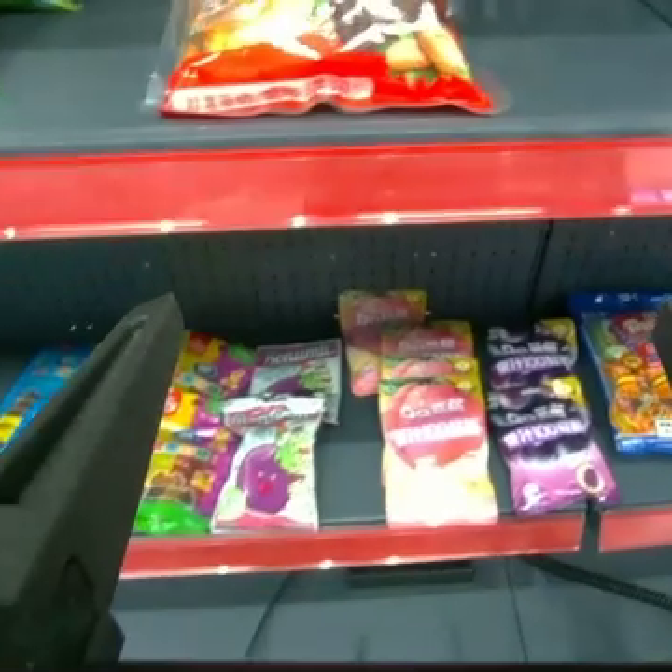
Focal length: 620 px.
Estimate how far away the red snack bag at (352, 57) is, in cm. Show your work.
Physical span ≈ 15.2 cm
Edge pixels: (180, 57), (463, 57)
Span in pixels = 463 − 180 = 283 px
Distance from the camera = focal length × physical span / span in pixels = 620 × 15.2 / 283 = 33.3 cm
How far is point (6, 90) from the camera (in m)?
0.36
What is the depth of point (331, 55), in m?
0.32
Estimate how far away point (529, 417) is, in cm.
68.7
